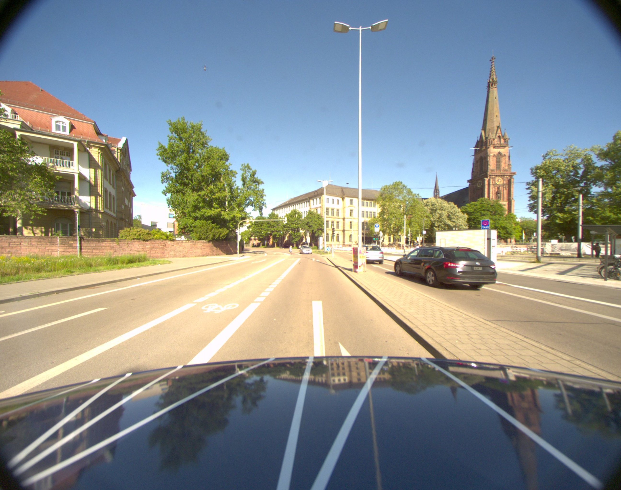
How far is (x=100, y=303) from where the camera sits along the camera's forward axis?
7.01 meters

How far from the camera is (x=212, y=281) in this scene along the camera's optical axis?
35.5 ft

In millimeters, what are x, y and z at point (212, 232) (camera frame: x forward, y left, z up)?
(31459, 14354, 2145)

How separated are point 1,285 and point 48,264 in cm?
409

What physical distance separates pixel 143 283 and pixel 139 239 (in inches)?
649

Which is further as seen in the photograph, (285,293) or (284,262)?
(284,262)

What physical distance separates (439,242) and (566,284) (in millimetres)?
10944

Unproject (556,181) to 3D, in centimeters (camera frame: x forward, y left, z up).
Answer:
(4088, -4585, 1231)

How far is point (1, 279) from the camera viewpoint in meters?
9.72

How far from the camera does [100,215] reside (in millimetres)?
30036

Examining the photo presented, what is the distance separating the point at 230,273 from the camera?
14.0m

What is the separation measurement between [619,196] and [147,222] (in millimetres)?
112931

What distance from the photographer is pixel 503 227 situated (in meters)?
74.6

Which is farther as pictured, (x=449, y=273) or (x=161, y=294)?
(x=161, y=294)

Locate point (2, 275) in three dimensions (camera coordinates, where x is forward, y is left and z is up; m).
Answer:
(9.95, 14.13, -1.26)

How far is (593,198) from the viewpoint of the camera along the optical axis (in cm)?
3500

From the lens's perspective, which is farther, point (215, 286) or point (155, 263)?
point (155, 263)

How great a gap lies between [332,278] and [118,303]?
26.4 feet

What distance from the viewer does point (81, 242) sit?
66.4 feet

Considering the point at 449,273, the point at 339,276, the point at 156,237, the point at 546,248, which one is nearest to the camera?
the point at 449,273

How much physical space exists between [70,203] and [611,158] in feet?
262

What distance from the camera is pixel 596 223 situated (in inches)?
1393

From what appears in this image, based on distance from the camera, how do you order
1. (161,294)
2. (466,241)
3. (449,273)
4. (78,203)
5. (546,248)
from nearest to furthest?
(449,273) < (161,294) < (466,241) < (78,203) < (546,248)
